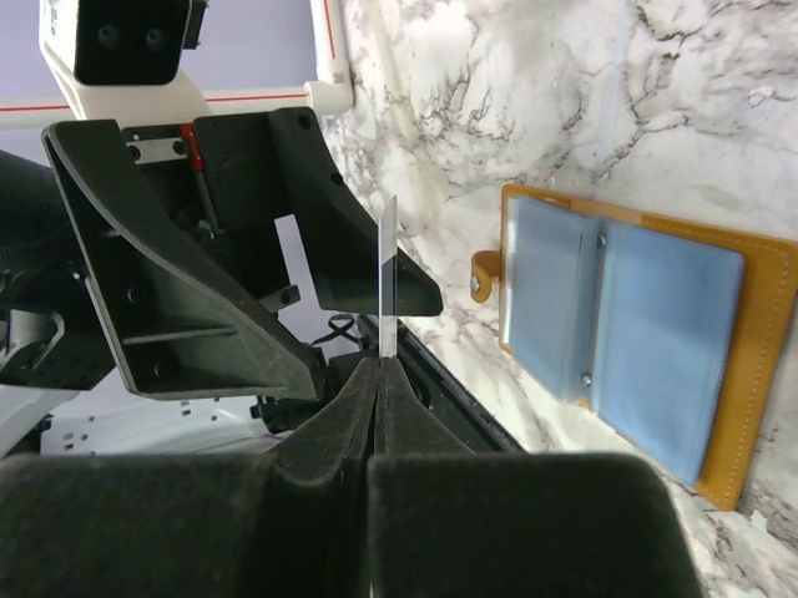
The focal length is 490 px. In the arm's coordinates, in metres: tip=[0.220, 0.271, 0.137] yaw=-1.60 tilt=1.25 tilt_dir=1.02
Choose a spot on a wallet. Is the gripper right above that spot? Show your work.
Wallet: at (646, 318)
Where the gripper would land: (665, 310)
Error right in the image: about -0.009 m
Error up in the image: about -0.006 m
Image right, in the arm's axes = (cos(yaw), sin(yaw)) = (cos(-1.60), sin(-1.60)) = (-0.029, -1.000)
Image up, in the arm's axes = (-sin(yaw), cos(yaw)) = (1.000, -0.029)
Move = error right * image right + error up * image up = -0.009 * (-0.029, -1.000) + (-0.006) * (1.000, -0.029) = (-0.006, 0.009) m
New position = tip + move = (0.220, 0.271) + (-0.006, 0.009) = (0.214, 0.280) m
Distance to move = sqrt((-0.006)^2 + 0.009^2) = 0.011 m
Lined up (within 0.02 m)? 0.011 < 0.02, so yes
